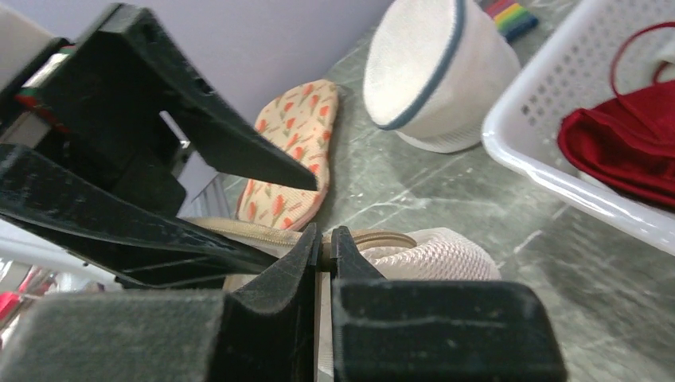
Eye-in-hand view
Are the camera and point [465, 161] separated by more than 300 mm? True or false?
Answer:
True
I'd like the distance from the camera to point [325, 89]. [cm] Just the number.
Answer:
56.9
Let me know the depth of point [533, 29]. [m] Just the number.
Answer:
0.425
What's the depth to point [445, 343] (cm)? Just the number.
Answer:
3.0
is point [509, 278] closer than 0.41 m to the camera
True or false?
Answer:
True
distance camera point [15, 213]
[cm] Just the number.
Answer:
11.1
